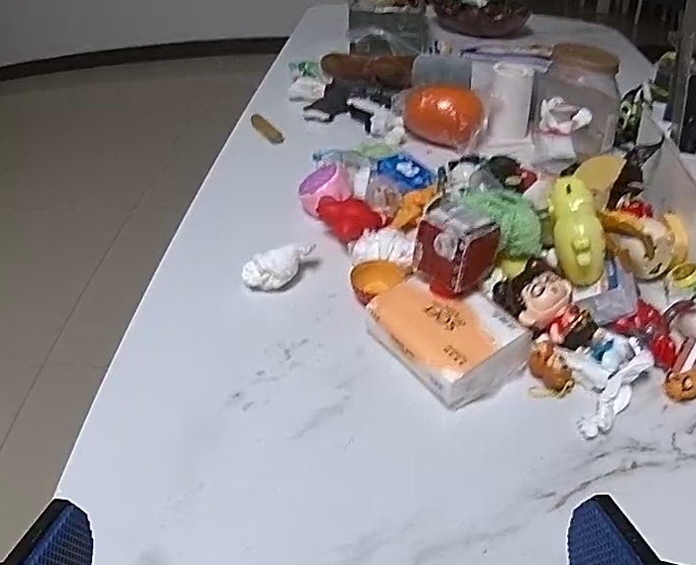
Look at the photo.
How far is the orange tissue pack at <444, 337> to the crumpled white tissue at <275, 265>? -> 182 millimetres
How much distance separates the camera from the crumpled white tissue at <275, 265>? -> 569 millimetres
depth of the orange tissue pack at <444, 337> -> 475 millimetres
What's the depth of the spot at <317, 496> in this frame? -> 407 millimetres
Would the spot at <368, 501> be farther from the viewpoint than the spot at <72, 381>? -> no
For this image, determine the depth of the spot at <630, 475>. -> 413 millimetres
Depth reading at the spot at <417, 320>? -> 488 millimetres
Depth of the spot at <289, 426> from the viewer? -> 455 millimetres
